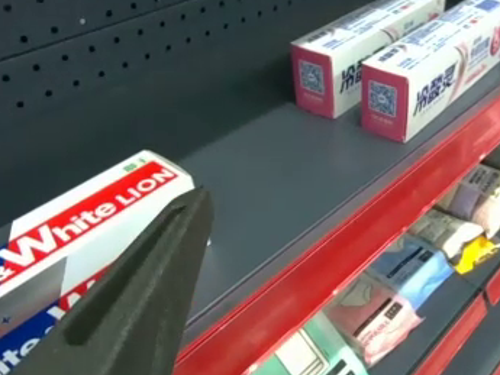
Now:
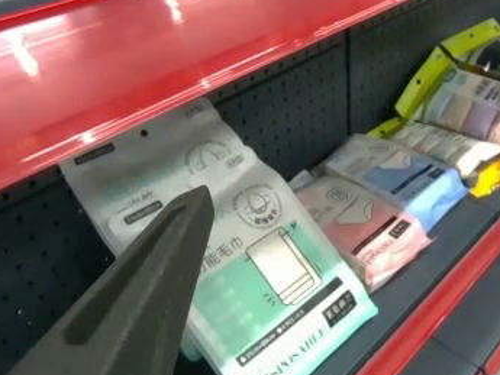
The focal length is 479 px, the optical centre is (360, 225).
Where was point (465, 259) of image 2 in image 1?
[449, 334]
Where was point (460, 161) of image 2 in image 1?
[446, 243]
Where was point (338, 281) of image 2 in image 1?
[342, 363]
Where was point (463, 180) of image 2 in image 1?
[448, 260]
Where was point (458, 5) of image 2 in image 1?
hidden
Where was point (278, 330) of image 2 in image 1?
out of view
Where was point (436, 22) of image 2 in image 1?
hidden
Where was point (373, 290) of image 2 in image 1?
[371, 366]
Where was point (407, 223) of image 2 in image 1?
[400, 305]
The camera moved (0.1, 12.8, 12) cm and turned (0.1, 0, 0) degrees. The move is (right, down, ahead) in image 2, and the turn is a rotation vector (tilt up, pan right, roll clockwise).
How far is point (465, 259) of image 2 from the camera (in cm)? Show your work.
In image 1: (449, 334)
Lens distortion: small
Without the rotation = (449, 334) rotated by (-0.1, 0, 0) degrees = (449, 335)
Shift in y = 335 - 259 = 76 px
Pixels from centre = 335 - 225 = 110 px
Depth = (focal length * move down - pixels from centre * move ahead) / shift = (479 * 12.8 - 110 * 12) / 76 = (6131.2 - 1320) / 76 = 4811.2 / 76 = 63.3 cm
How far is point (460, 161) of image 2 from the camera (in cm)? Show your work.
In image 1: (446, 243)
Lens distortion: small
Without the rotation = (446, 243) rotated by (-0.1, 0, 0) degrees = (446, 244)
Shift in y = 244 - 161 = 83 px
Pixels from centre = 244 - 225 = 19 px
Depth = (focal length * move down - pixels from centre * move ahead) / shift = (479 * 12.8 - 19 * 12) / 83 = (6131.2 - 228) / 83 = 5903.2 / 83 = 71.1 cm
